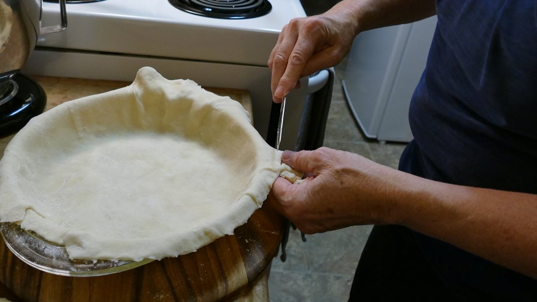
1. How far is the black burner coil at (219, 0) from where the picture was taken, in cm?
I'd say 92.4cm.
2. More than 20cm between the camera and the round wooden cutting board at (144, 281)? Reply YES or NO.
YES
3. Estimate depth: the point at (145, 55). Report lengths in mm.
870mm.
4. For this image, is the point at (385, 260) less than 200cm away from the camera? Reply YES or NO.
YES
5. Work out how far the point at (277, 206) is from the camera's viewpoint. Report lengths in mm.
It's 603mm away.
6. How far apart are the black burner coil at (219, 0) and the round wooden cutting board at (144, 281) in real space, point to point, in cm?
It's about 56.6cm.
